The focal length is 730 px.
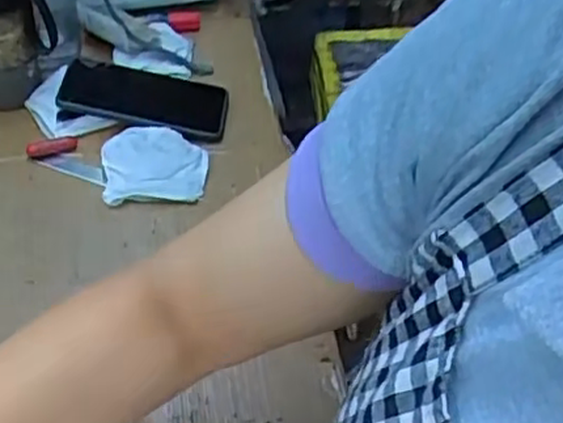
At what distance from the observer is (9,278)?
57.4 centimetres

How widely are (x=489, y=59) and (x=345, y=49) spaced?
980 millimetres

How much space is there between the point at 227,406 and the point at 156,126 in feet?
1.012

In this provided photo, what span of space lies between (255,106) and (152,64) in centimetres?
11.7

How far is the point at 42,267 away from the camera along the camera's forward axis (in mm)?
587

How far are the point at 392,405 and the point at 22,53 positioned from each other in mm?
576

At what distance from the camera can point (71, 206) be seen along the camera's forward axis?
637 millimetres

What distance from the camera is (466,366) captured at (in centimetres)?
25.7

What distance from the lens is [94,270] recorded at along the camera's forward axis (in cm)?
60.1

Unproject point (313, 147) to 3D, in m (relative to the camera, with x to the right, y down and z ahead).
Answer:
(0.012, -0.026, 0.323)

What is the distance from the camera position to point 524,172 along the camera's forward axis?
24.8 cm

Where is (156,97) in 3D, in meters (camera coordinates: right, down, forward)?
(-0.126, -0.112, 0.738)

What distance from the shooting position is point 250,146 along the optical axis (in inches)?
29.08

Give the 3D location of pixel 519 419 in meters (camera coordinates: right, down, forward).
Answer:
(0.072, 0.066, 0.240)

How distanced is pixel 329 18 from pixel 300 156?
1187 mm

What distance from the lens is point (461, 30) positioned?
27.9cm

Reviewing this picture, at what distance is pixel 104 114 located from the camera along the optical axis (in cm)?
71.6
